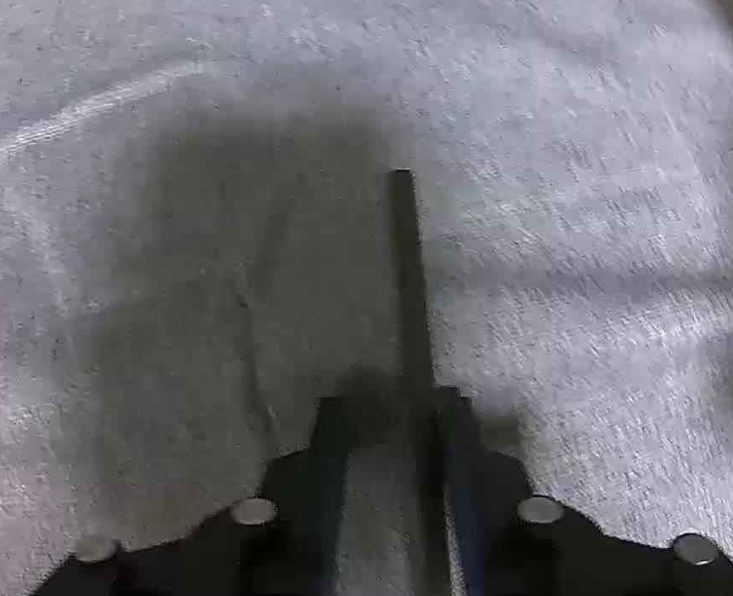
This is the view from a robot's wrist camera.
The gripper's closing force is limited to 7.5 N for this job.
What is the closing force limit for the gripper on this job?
The closing force limit is 7.5 N.

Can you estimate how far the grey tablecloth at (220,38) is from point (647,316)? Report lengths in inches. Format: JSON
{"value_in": 6.1}

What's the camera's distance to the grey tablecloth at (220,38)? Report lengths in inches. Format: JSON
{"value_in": 5.8}

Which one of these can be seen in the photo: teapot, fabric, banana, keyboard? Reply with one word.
Fabric

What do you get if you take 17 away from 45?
Twenty-eight

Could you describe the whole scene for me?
A dark two-jawed gripper reaches in from the bottom of the view over a grey, woven-looking cloth. A slim dark strip or stick lies on the cloth and runs down toward the jaws. A broad shadow covers much of the left and middle, while the right side is brighter.

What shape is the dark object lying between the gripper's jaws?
Long, thin and straight

